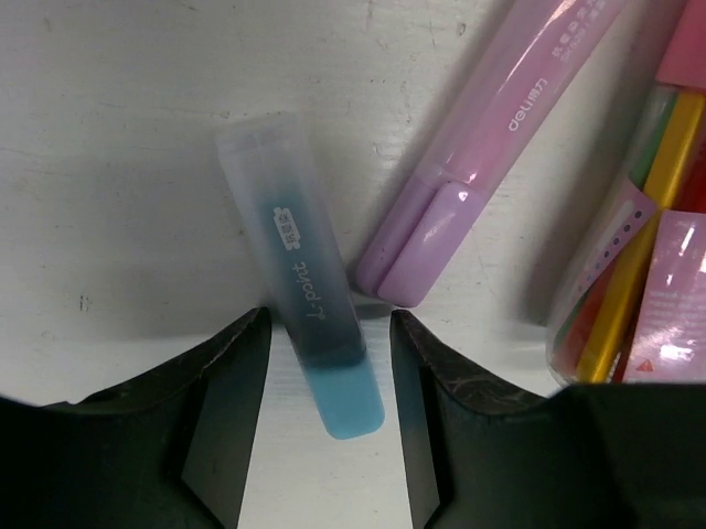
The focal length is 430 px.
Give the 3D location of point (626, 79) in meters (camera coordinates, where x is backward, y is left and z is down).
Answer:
(-0.120, -0.079, -0.053)

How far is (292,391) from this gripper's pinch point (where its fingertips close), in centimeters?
4.1

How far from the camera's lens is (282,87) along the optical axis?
0.112 m

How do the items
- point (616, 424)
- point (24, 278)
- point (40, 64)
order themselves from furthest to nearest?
point (24, 278), point (40, 64), point (616, 424)

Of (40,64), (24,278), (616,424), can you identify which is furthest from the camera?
(24,278)

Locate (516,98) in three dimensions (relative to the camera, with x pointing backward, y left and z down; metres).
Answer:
(-0.108, -0.043, -0.043)

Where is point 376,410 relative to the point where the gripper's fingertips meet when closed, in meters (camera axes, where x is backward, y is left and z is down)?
(-0.009, -0.017, 0.035)

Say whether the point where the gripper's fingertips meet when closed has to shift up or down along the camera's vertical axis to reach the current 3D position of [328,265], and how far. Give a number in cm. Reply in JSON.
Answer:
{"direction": "up", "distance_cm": 1.8}

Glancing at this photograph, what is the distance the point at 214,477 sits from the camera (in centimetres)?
8.9

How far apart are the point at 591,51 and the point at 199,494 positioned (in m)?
0.134

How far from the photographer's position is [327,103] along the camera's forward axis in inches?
4.52

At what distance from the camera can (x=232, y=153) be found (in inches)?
4.51

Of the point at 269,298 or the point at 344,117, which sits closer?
the point at 344,117

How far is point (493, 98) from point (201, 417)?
100 mm

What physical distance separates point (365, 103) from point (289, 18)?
0.091ft

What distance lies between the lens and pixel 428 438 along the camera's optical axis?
0.260 feet

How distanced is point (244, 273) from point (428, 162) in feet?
0.219

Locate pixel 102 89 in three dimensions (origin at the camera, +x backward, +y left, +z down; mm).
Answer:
(-107, 61, -45)

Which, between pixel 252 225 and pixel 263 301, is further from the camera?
pixel 263 301

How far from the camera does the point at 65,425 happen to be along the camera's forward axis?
0.045 metres

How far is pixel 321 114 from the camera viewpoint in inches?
4.58

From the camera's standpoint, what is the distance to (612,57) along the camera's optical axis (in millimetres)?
117

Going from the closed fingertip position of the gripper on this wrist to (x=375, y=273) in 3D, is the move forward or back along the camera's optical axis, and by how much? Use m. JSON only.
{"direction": "back", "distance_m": 0.019}

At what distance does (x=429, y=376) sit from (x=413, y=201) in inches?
2.09

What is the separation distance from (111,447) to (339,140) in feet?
0.306

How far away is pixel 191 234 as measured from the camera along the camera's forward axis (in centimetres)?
13.0

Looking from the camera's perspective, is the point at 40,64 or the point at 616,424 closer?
the point at 616,424
